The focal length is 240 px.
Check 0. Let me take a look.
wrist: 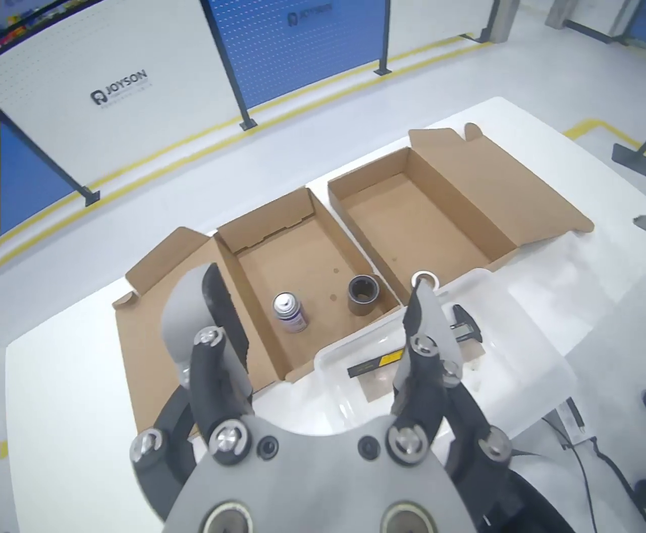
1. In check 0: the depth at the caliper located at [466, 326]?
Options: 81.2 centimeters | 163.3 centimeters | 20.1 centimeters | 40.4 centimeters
40.4 centimeters
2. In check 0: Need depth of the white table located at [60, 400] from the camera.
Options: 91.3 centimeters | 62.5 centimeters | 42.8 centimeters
42.8 centimeters
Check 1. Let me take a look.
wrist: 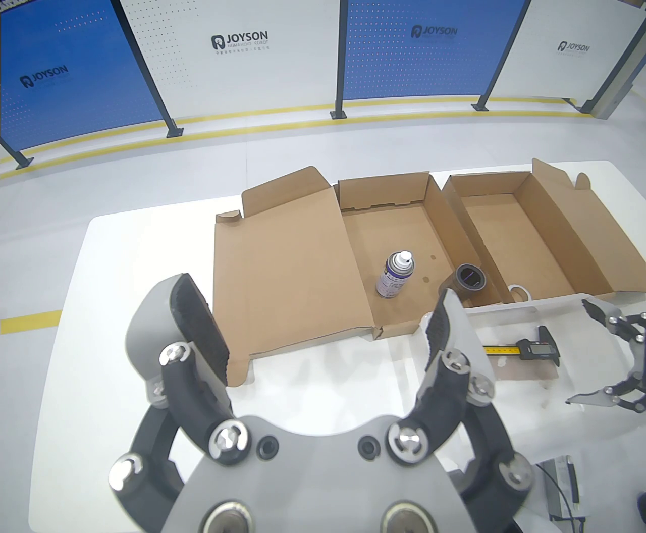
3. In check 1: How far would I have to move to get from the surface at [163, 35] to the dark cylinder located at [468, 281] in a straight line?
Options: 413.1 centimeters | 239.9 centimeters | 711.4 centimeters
239.9 centimeters
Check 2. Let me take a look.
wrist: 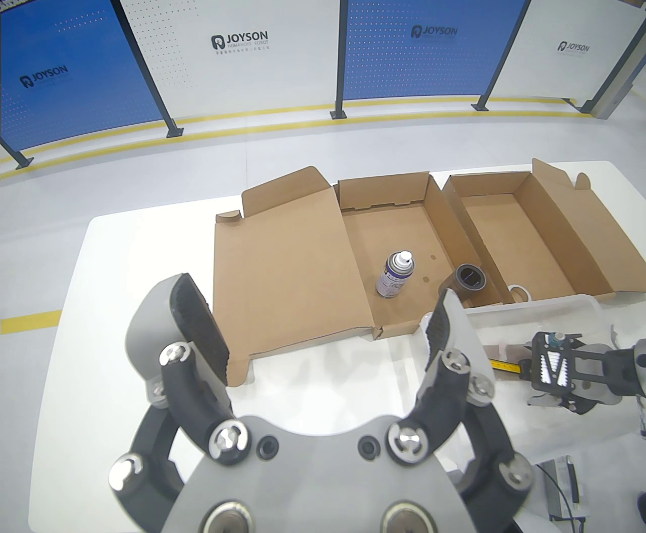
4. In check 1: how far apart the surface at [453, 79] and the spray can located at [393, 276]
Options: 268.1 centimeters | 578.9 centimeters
268.1 centimeters
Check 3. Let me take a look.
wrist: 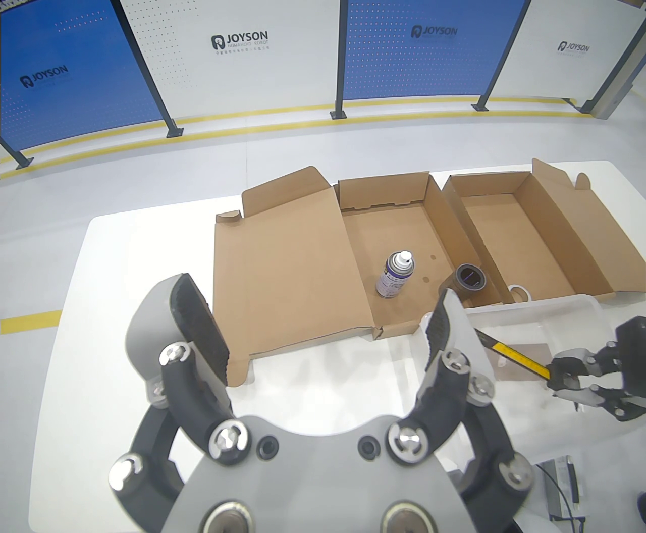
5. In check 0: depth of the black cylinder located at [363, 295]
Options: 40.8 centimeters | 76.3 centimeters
40.8 centimeters
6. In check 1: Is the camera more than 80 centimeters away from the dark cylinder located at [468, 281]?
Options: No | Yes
No
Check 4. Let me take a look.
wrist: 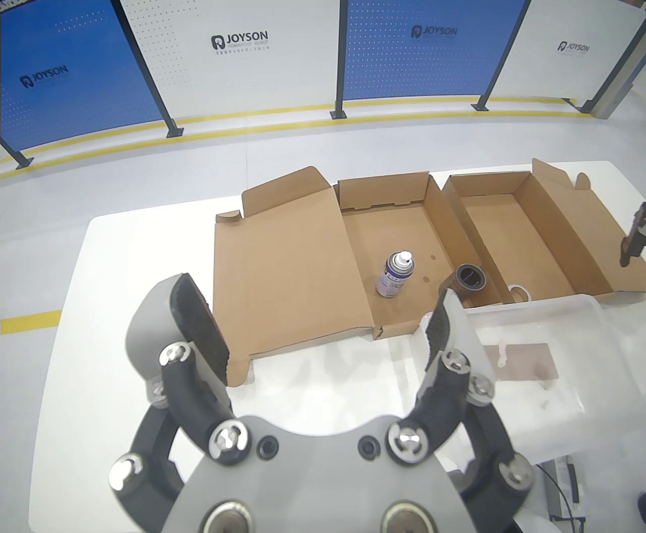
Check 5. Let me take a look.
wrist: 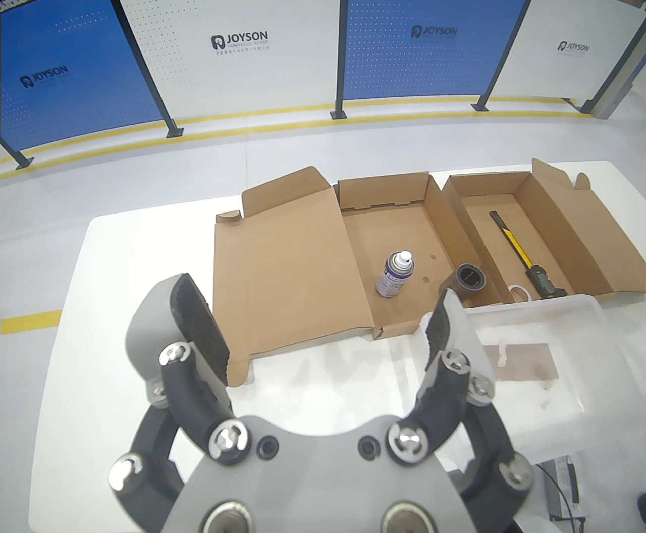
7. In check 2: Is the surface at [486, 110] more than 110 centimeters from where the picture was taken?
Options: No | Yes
Yes
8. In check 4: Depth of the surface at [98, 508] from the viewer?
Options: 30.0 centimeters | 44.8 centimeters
30.0 centimeters
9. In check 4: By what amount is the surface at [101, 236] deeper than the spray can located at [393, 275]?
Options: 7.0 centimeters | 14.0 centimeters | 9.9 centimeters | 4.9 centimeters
14.0 centimeters
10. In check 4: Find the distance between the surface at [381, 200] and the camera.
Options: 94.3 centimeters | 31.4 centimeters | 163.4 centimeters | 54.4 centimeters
54.4 centimeters
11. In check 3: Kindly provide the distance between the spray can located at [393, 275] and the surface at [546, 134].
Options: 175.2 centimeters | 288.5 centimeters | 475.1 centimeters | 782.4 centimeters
288.5 centimeters
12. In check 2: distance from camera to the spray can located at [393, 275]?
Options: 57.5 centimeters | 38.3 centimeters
38.3 centimeters
